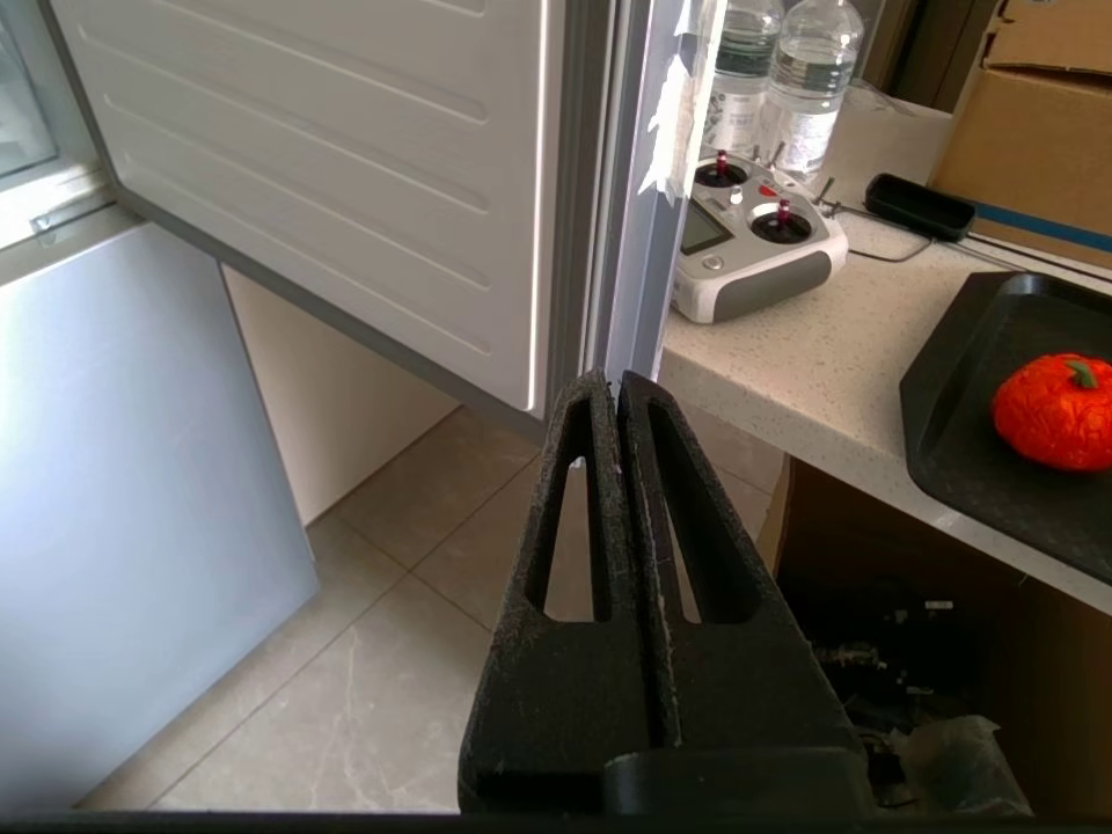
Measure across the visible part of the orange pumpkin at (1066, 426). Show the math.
Real size ≈ 7.3 cm
Edge pixels: (1066, 353), (1066, 470)
Size in the image = 470 - 353 = 117 px
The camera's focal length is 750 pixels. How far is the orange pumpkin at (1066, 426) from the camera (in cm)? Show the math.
Distance = focal length * real size / size in the image = 750 * 7.3 / 117 = 46.8 cm
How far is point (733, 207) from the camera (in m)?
0.605
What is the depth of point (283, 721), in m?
1.163
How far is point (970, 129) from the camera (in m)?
0.641
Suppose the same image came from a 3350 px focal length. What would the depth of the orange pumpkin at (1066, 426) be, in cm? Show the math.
Distance = focal length * real size / size in the image = 3350 * 7.3 / 117 = 209.0 cm
